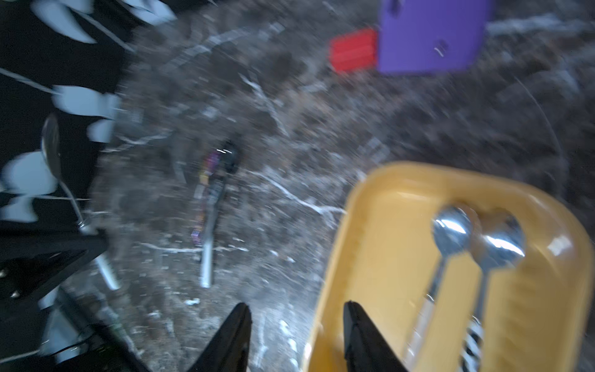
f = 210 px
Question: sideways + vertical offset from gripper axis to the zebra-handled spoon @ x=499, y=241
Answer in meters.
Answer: Right by 0.189 m, down by 0.038 m

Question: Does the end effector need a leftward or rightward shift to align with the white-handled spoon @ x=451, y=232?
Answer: Right

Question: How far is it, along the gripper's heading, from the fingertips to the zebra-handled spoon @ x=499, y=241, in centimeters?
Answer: Approx. 9.3 cm

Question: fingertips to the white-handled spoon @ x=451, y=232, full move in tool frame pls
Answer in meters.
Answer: Right by 0.156 m, down by 0.040 m, forward by 0.109 m

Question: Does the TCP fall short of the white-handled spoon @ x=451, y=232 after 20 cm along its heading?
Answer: No

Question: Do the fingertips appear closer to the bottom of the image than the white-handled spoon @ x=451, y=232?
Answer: Yes

